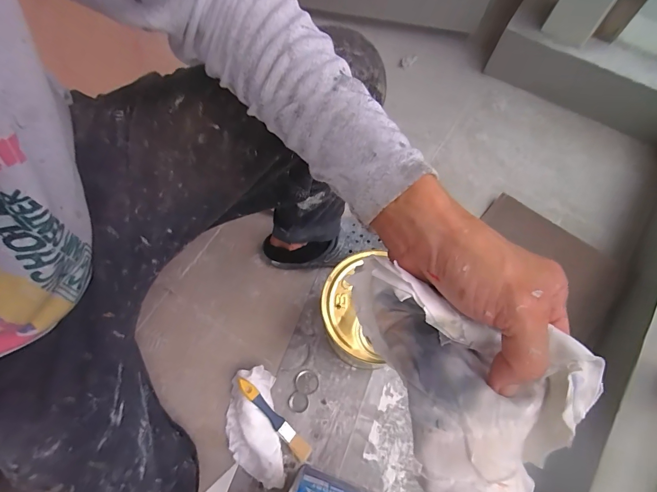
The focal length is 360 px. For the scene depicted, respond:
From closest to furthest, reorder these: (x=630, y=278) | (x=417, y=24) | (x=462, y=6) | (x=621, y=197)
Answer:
(x=630, y=278) → (x=621, y=197) → (x=462, y=6) → (x=417, y=24)

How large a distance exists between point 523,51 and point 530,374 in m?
0.873

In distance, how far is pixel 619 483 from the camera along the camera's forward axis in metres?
0.509

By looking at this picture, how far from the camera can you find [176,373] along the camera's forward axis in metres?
0.667

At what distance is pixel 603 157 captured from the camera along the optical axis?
0.800 m

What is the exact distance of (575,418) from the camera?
0.606ft

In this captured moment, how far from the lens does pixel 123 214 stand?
1.300 ft

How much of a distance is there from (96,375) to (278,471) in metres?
0.323

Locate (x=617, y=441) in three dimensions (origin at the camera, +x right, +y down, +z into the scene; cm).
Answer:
(43.1, 29.1, 54.0)

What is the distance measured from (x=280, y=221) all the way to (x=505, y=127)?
0.611 metres

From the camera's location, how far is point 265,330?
0.707m

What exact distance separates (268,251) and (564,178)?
67.5 centimetres

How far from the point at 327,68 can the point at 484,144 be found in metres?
0.723

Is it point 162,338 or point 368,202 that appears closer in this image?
point 368,202

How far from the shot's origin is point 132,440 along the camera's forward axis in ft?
1.548

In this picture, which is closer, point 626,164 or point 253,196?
point 253,196

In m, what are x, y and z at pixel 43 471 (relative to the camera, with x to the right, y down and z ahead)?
(-0.335, 0.265, 0.426)

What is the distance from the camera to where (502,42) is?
0.830 m

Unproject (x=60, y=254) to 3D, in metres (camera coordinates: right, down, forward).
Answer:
(-0.230, 0.007, 0.311)

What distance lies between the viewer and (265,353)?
2.253 feet

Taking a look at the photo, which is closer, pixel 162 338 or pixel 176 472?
pixel 176 472

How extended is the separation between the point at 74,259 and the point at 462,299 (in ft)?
1.148

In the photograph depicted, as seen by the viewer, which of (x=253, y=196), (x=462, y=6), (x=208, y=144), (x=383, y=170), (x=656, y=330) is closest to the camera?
(x=383, y=170)
